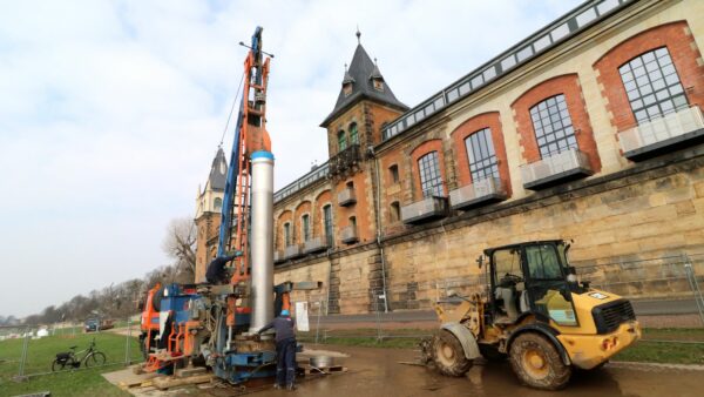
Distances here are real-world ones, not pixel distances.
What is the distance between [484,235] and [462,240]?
118cm

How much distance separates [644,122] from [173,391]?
17.1 metres

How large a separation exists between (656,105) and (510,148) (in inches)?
218

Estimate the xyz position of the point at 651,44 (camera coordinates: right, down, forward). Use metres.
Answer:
(11.31, -5.82, 13.71)

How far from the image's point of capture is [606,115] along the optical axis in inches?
572

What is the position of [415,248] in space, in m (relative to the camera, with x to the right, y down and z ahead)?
(3.66, 2.86, 20.83)

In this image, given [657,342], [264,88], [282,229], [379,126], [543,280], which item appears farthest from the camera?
[282,229]

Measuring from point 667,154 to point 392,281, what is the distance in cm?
1417

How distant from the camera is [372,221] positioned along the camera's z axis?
24344 mm

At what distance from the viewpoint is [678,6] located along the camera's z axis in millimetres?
13094

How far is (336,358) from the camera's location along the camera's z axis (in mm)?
11172

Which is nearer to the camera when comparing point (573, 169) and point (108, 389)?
point (108, 389)

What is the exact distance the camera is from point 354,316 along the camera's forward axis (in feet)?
75.5

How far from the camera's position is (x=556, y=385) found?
5.93 m

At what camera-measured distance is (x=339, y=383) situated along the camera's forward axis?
25.7ft

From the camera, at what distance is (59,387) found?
31.0ft

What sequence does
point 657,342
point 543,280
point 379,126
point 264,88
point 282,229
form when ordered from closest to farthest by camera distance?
point 543,280, point 657,342, point 264,88, point 379,126, point 282,229

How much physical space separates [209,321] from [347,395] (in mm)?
3757

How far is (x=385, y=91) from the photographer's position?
28297 mm

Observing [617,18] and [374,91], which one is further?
[374,91]

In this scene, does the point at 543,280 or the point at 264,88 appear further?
the point at 264,88

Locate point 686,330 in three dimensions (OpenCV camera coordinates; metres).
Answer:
(8.38, 3.30, 9.09)

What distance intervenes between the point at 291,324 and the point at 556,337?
16.6ft
